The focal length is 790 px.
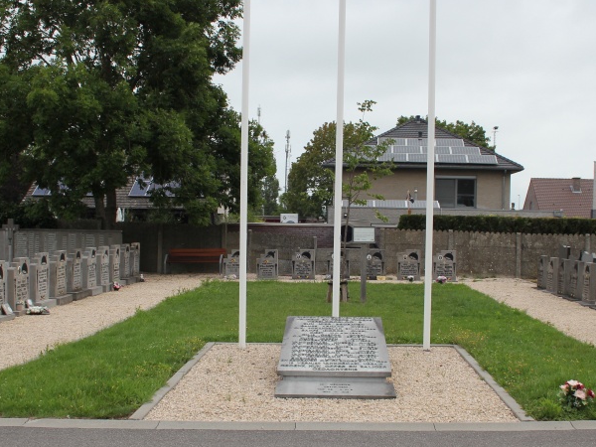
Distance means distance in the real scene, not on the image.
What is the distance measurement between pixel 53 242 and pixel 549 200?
35.9 metres

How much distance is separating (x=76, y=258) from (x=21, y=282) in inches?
146

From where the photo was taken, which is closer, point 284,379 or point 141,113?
point 284,379

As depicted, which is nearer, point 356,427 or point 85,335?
point 356,427

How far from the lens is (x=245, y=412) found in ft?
24.2

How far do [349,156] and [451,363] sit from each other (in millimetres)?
12216

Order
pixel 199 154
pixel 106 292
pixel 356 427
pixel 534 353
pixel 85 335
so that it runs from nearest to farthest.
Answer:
pixel 356 427 → pixel 534 353 → pixel 85 335 → pixel 106 292 → pixel 199 154

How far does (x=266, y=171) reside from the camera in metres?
25.2

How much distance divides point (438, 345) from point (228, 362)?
10.4ft

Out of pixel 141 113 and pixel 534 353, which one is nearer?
pixel 534 353

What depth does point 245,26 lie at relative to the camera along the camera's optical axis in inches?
397

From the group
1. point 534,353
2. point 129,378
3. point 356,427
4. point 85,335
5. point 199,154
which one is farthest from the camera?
point 199,154

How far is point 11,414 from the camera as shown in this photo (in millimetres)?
7087

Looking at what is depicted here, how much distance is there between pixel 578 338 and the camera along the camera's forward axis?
12.4 meters

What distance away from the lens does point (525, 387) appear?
8.04m

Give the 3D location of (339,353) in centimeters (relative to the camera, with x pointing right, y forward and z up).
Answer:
(47, 892, -147)

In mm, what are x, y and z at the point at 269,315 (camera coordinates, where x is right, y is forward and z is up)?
(-504, 14091, -1645)

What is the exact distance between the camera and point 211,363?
9.65 m

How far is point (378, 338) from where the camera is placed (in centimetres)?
911

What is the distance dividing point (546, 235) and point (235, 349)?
17.3m

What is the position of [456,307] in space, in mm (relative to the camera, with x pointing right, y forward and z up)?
(3175, 15697, -1683)

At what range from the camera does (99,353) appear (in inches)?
396

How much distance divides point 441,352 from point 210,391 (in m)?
3.69
